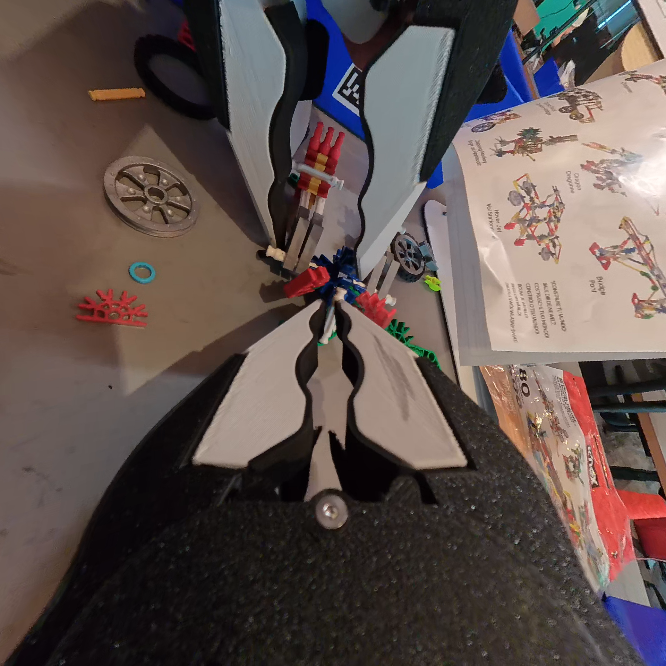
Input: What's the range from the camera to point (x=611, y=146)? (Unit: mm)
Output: Roughly 152 millimetres from the viewpoint.
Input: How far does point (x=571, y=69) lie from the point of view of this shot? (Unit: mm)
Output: Roughly 1803 millimetres.
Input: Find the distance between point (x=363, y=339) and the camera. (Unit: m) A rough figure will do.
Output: That's 0.10 metres.
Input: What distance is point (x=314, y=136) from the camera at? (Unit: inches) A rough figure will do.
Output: 6 inches or so.
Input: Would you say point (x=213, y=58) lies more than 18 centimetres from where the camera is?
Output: no
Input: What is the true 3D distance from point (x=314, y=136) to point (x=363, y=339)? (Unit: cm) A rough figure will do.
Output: Approximately 13 centimetres.
